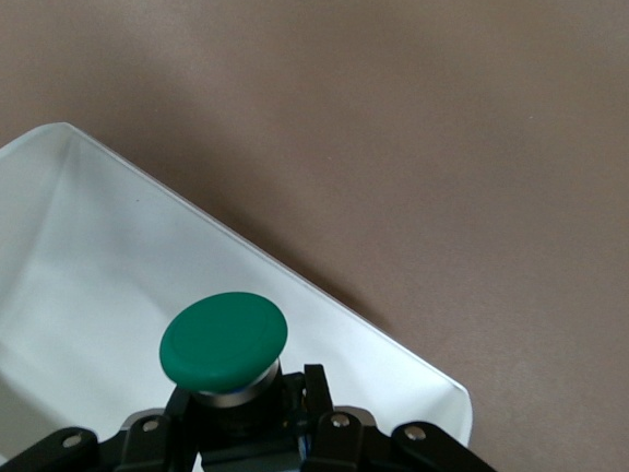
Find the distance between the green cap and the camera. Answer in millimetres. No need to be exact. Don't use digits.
one hundred twenty-five millimetres
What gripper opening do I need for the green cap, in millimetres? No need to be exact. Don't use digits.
thirty-seven millimetres
